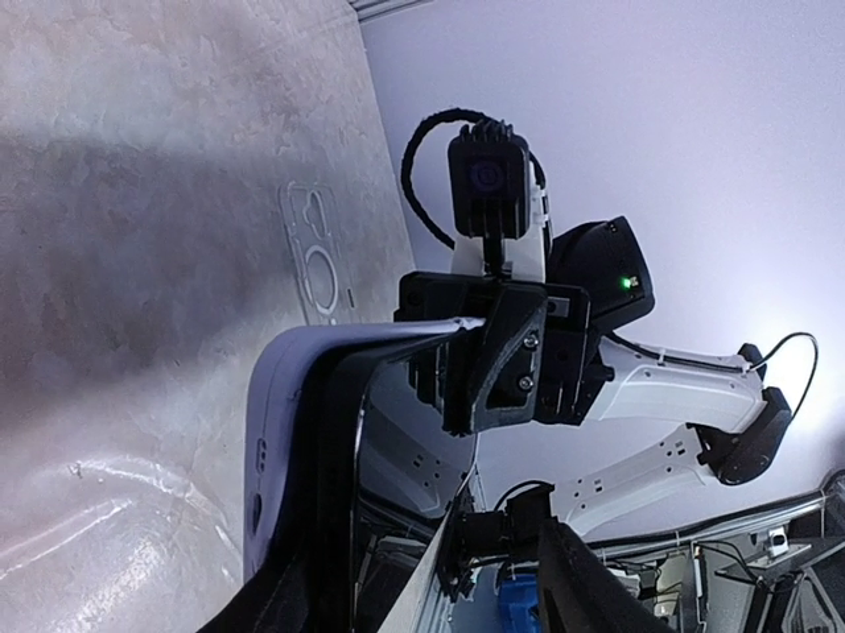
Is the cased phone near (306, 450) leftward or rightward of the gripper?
left
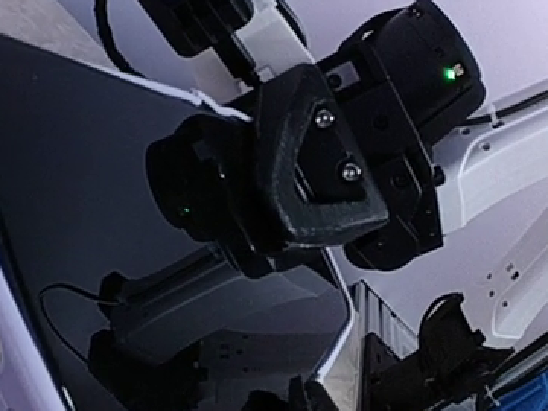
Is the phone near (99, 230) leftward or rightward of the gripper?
left
